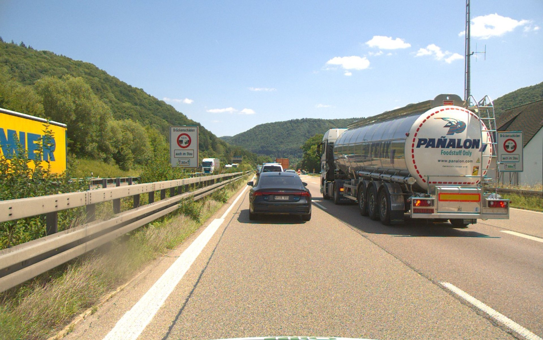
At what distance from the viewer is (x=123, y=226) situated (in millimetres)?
7481

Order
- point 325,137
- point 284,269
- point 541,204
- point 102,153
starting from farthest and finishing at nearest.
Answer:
1. point 102,153
2. point 325,137
3. point 541,204
4. point 284,269

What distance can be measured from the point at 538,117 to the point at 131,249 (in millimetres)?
34537

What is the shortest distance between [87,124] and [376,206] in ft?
190

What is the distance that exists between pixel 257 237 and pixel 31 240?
5535mm

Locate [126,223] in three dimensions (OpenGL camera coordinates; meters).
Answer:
(-2.52, -0.90, -7.71)

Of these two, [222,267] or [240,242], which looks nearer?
[222,267]

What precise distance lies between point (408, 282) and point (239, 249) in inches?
139

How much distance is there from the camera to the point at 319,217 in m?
14.8

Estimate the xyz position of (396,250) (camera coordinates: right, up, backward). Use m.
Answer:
(2.34, -1.53, -8.86)

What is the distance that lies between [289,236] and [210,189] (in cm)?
1075

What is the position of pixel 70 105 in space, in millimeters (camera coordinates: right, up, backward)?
(-27074, 7773, -60218)

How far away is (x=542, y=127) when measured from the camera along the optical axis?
1263 inches

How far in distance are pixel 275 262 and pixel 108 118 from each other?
231ft

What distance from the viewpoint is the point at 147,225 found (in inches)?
358

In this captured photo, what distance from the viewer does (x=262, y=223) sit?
1292 cm

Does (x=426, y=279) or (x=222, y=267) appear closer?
(x=426, y=279)

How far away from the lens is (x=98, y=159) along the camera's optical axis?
7218 cm

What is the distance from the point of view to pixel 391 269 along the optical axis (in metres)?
7.20

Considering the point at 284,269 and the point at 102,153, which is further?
the point at 102,153

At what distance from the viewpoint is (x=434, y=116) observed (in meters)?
11.1

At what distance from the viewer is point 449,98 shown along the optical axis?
11332 millimetres

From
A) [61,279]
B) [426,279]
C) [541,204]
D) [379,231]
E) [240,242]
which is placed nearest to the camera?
[61,279]
